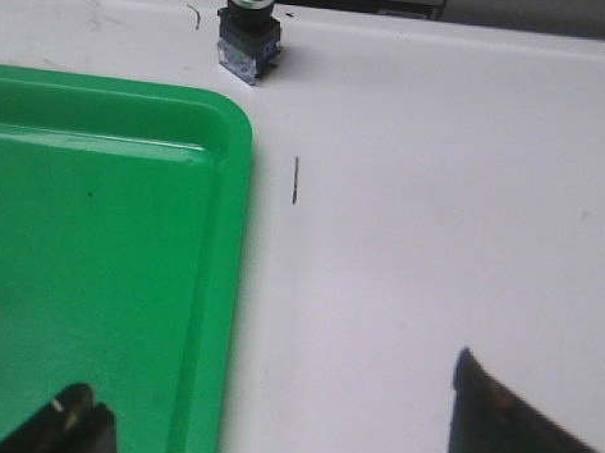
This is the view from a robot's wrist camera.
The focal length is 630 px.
Question for the scene: gripper goes 0.61 meters ahead in its facing direction — is the green tray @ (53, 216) still beyond it? Yes or no?
No
Does the green tray lie left or right of the jaws?
Left
